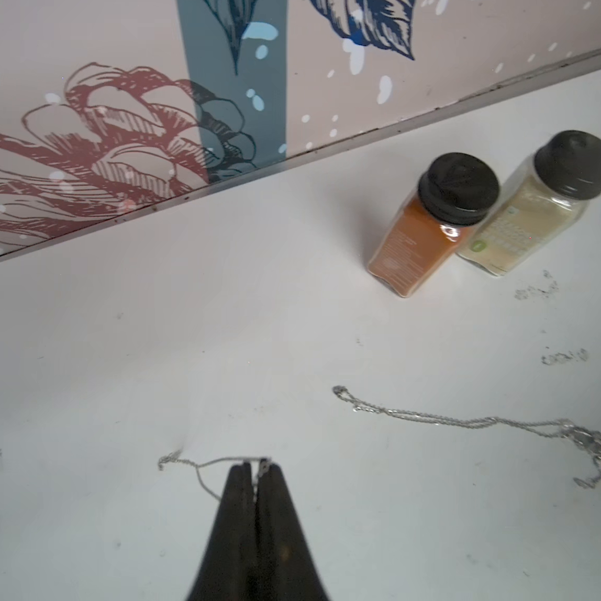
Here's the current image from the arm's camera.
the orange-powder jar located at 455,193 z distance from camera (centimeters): 20.5
